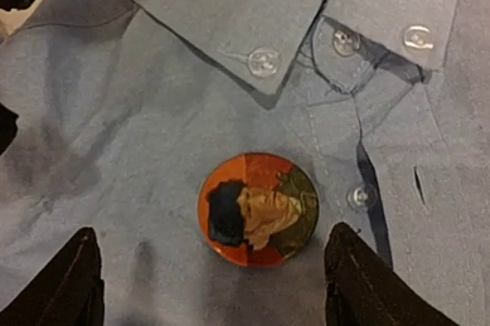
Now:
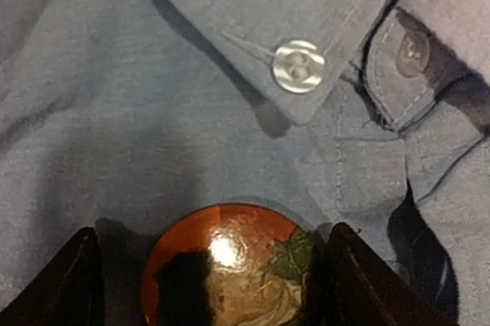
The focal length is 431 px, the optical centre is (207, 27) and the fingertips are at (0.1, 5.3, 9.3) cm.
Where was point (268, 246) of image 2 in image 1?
[276, 176]
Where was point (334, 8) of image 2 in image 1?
[282, 24]
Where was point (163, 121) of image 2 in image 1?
[197, 110]
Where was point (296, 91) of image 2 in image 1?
[262, 76]
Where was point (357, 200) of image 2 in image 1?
[328, 142]
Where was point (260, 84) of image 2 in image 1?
[244, 77]
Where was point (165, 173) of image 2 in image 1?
[204, 140]
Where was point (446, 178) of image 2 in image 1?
[385, 118]
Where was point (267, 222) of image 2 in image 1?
[273, 162]
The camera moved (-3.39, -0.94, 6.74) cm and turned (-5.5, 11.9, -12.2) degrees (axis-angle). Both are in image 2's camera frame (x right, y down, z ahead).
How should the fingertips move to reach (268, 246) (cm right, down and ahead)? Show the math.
Match in image 1: (276, 176)
Lens distortion: noticeable, but triangulation still works here
Corrected for the turn = (276, 176) rotated by (5.5, -11.9, 12.2) degrees = (158, 132)
Shift in y = 132 - 246 = -114 px
Pixels from centre = 132 - 27 = 105 px
Depth = (focal length * move down - pixels from centre * move ahead) / shift = (431 * (-0.94) - 105 * 6.74) / (-114) = (-405.14 - 707.7) / (-114) = -1112.84 / (-114) = 9.8 cm
Right of the camera ≈ 1.5 cm
Down from the camera ≈ 5.5 cm
From the fingertips = (right, down, depth) - fingertips = (1.5, 5.5, 9.8) - (0.1, 5.3, 9.3) = (1.4, 0.2, 0.5) cm
Between the fingers? yes
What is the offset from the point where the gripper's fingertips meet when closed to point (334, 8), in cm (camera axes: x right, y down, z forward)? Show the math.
Match in image 1: (282, 24)
Lens distortion: small
Corrected for the turn = (282, 24) rotated by (5.5, -11.9, 12.2) degrees = (196, -11)
Shift in x = 196 - 334 = -138 px
Pixels from centre = 196 - 207 = -11 px
Depth = (focal length * move right - pixels from centre * move ahead) / shift = (431 * (-3.39) - (-11) * 6.74) / (-138) = (-1461.09 - (-74.14)) / (-138) = -1386.95 / (-138) = 10.1 cm
Right of the camera = (x - centre x) * depth / focal length = (334 - 207) * 10.1 / 431 = 3.0 cm
Down from the camera = (y - centre y) * depth / focal length = (8 - 27) * 10.1 / 431 = -0.4 cm
From the fingertips = (right, down, depth) - fingertips = (3.0, -0.4, 10.1) - (0.1, 5.3, 9.3) = (2.9, -5.7, 0.8) cm
Between the fingers? no
